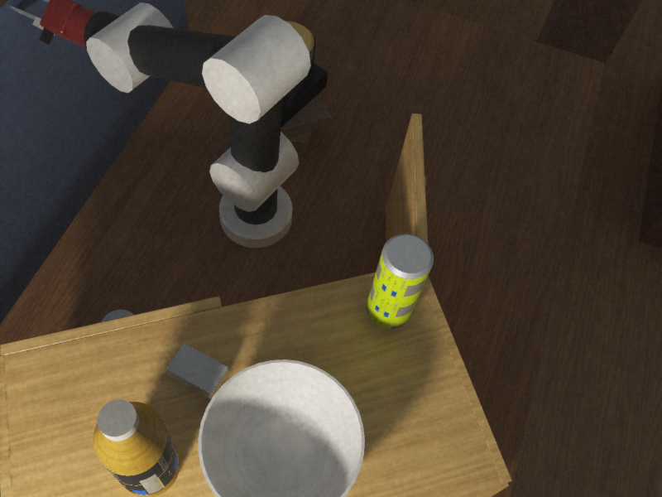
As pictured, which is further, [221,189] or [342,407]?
[221,189]

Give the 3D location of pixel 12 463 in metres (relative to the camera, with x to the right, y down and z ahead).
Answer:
(-0.319, 0.215, 0.667)

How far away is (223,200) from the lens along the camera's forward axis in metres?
1.103

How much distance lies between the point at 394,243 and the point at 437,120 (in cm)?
66.3

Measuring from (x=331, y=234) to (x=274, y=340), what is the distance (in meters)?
0.398

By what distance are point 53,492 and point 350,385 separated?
319 millimetres

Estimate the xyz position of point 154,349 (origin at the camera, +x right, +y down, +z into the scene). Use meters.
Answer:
(-0.197, 0.112, 0.740)

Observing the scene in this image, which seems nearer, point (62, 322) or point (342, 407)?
point (342, 407)

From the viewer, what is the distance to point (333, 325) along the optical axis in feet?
2.535

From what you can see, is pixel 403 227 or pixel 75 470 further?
pixel 403 227

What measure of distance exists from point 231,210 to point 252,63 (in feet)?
1.180

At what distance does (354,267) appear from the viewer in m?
1.099

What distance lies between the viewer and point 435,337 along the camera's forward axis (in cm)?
77.5

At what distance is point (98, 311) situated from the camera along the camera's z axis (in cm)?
102.4

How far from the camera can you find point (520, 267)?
1.127 metres

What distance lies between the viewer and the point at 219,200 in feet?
3.757

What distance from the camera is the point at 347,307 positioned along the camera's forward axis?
30.92 inches
